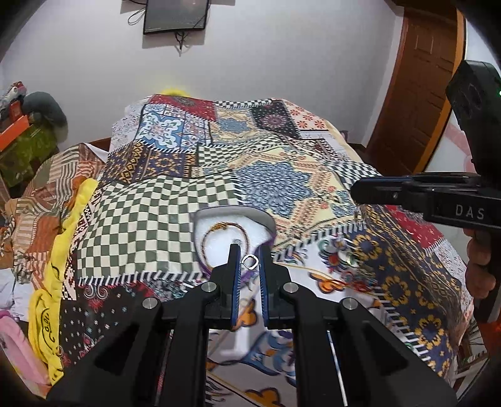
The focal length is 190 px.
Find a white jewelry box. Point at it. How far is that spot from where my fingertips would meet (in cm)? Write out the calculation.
Where the fingertips would meet: at (250, 252), depth ≈ 13.1 cm
White jewelry box: at (216, 219), depth ≈ 23.0 cm
Forward = object depth - fingertip depth = 23.0 - 13.1 = 9.9 cm
Right of the fingertips ≈ -4.2 cm
Down from the fingertips ≈ -1.3 cm
Straight-line distance = sqrt(forward^2 + right^2 + down^2) = sqrt(9.9^2 + (-4.2)^2 + (-1.3)^2) = 10.8 cm
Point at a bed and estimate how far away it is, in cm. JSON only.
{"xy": [282, 175], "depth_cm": 32.0}
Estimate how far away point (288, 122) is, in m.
0.661
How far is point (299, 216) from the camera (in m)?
0.263
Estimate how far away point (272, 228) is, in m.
0.225
